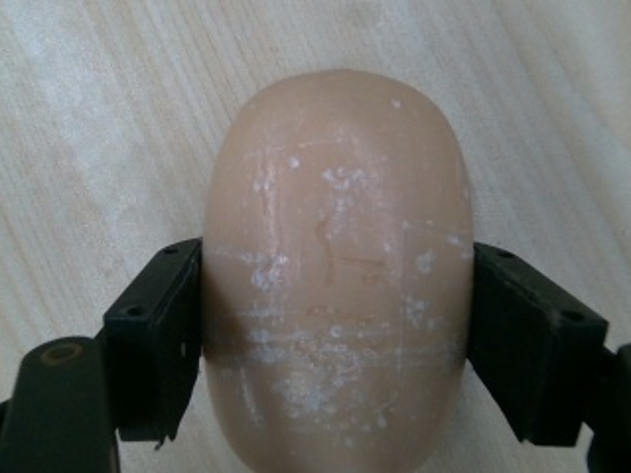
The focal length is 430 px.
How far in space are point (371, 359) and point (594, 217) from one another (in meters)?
0.077

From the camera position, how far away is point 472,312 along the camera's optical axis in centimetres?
8.6

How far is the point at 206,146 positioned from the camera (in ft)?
0.347

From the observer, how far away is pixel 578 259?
112 millimetres

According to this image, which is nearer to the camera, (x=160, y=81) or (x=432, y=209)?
(x=432, y=209)

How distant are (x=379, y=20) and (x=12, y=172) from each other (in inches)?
3.92

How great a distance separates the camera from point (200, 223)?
0.107 meters

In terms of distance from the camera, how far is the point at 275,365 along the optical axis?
73mm

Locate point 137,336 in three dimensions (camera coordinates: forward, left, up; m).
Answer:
(0.062, 0.027, -0.015)

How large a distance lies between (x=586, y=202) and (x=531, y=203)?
1.4cm

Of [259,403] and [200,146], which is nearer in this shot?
[259,403]

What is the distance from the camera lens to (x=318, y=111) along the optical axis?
0.075 metres

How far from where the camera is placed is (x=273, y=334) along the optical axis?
72 millimetres

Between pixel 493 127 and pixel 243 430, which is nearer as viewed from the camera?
pixel 243 430

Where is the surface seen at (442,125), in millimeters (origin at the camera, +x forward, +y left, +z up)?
(82, -24, 21)

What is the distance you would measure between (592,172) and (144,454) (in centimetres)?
13.0

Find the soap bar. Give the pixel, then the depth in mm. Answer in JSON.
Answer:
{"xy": [338, 286], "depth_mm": 71}

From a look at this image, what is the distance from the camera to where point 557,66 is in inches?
4.29
